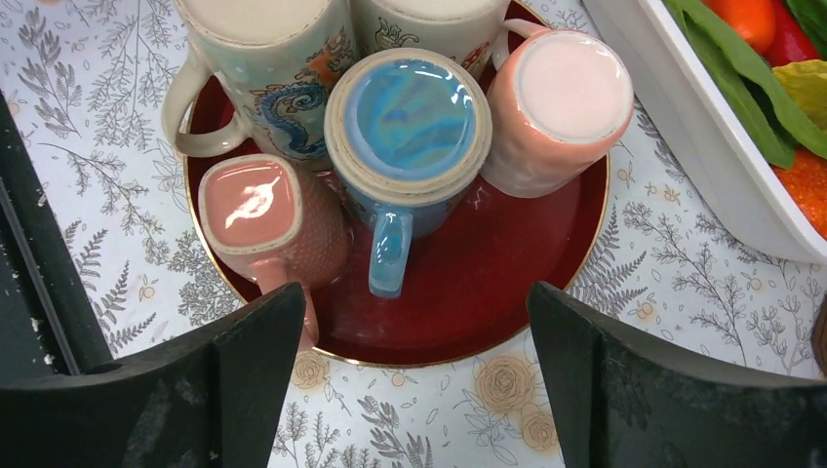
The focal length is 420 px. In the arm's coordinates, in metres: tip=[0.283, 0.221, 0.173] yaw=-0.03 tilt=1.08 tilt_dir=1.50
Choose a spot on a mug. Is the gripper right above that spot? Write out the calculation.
Mug: at (274, 48)
Going straight down, the gripper lands at: (399, 308)
Error right in the picture ~ -0.060 m
Error up in the picture ~ 0.106 m
Picture right, in the arm's axes = (cos(yaw), sin(yaw)) = (cos(-0.03), sin(-0.03)) = (1.000, -0.030)
Picture up, in the arm's axes = (-sin(yaw), cos(yaw)) = (0.030, 1.000)
Move = error right * picture right + error up * picture up = -0.060 * (1.000, -0.030) + 0.106 * (0.030, 1.000) = (-0.057, 0.108) m
New position = tip + move = (0.283, 0.221) + (-0.057, 0.108) = (0.226, 0.329) m
Distance to move = sqrt((-0.057)**2 + 0.108**2) = 0.122 m
Lined up (within 0.02 m)? 0.122 >= 0.02, so no
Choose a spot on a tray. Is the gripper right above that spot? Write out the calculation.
Tray: at (457, 312)
Going straight down, the gripper lands at: (399, 308)
Error right in the picture ~ 0.042 m
Error up in the picture ~ -0.003 m
Picture right, in the arm's axes = (cos(yaw), sin(yaw)) = (cos(-0.03), sin(-0.03)) = (1.000, -0.030)
Picture up, in the arm's axes = (-sin(yaw), cos(yaw)) = (0.030, 1.000)
Move = error right * picture right + error up * picture up = 0.042 * (1.000, -0.030) + (-0.003) * (0.030, 1.000) = (0.042, -0.004) m
New position = tip + move = (0.283, 0.221) + (0.042, -0.004) = (0.325, 0.217) m
Distance to move = sqrt(0.042**2 + (-0.004)**2) = 0.042 m
Lined up (within 0.02 m)? 0.042 >= 0.02, so no
